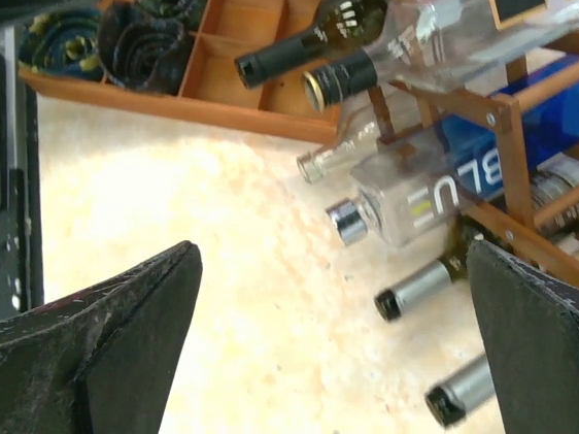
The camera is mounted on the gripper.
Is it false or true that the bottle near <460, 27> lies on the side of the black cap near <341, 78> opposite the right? False
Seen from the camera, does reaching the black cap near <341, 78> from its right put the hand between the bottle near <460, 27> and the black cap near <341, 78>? Yes
